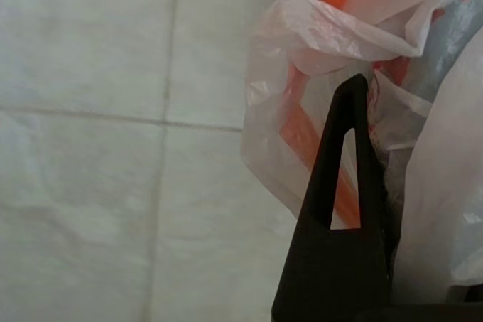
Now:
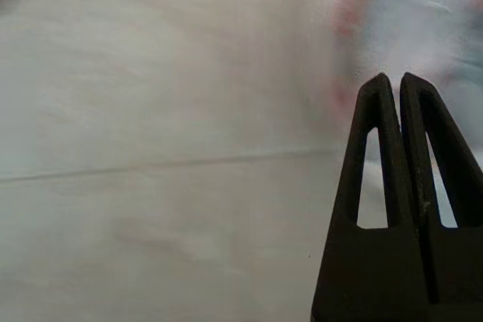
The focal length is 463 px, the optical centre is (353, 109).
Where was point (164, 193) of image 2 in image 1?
[46, 148]
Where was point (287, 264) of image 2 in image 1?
[204, 257]
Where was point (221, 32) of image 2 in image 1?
out of view
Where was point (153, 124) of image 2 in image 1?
[38, 53]
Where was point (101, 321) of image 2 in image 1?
out of view
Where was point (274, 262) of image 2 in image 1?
[188, 253]
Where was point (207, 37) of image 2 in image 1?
out of view
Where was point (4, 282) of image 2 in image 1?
out of view
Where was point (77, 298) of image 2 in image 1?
out of view
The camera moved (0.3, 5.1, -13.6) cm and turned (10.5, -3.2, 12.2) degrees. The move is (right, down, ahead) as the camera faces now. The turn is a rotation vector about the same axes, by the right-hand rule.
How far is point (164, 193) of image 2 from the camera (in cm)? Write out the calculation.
In image 1: (46, 148)
Lens distortion: small
Corrected for the turn = (46, 148) rotated by (-10.5, 3.2, -12.2) degrees = (93, 295)
Shift in y = 295 - 193 = 102 px
Pixels from centre = 295 - 109 = 186 px
Depth = (focal length * move down - pixels from centre * move ahead) / shift = (463 * 5.1 - 186 * (-13.6)) / 102 = (2361.3 - (-2529.6)) / 102 = 4890.9 / 102 = 47.9 cm
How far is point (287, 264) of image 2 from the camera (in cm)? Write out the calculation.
In image 1: (204, 257)
Lens distortion: small
Corrected for the turn = (204, 257) rotated by (-10.5, 3.2, -12.2) degrees = (267, 382)
Shift in y = 382 - 264 = 118 px
Pixels from centre = 382 - 109 = 273 px
Depth = (focal length * move down - pixels from centre * move ahead) / shift = (463 * 5.1 - 273 * (-13.6)) / 118 = (2361.3 - (-3712.8)) / 118 = 6074.1 / 118 = 51.5 cm
